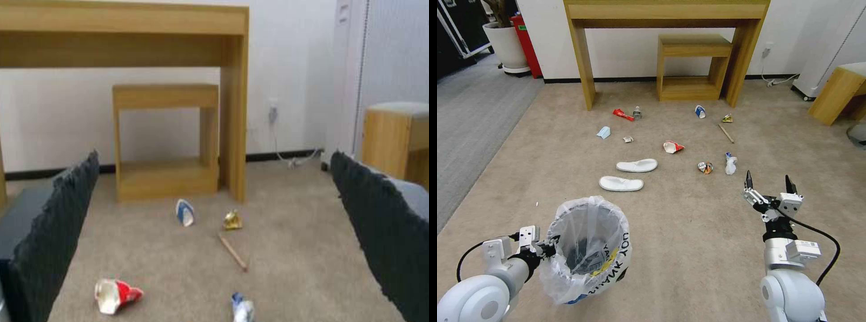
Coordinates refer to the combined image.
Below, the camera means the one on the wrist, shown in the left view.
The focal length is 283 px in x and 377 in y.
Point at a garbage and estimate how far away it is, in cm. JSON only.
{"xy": [118, 297], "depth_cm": 84.7}
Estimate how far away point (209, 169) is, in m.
1.731
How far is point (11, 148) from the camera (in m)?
1.833
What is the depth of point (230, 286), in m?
0.970
